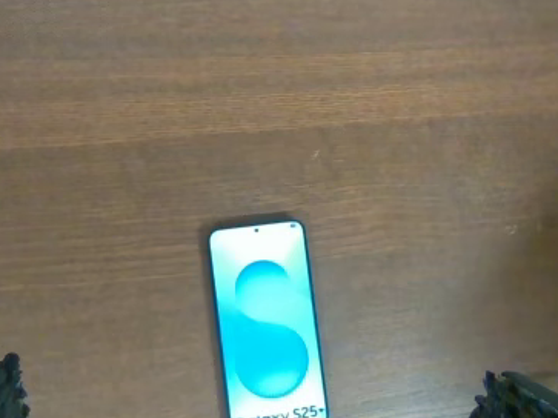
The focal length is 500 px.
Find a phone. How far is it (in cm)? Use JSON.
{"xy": [257, 252], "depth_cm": 37.7}
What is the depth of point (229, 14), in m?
0.40
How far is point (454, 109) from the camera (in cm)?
43.1
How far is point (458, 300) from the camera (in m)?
0.41
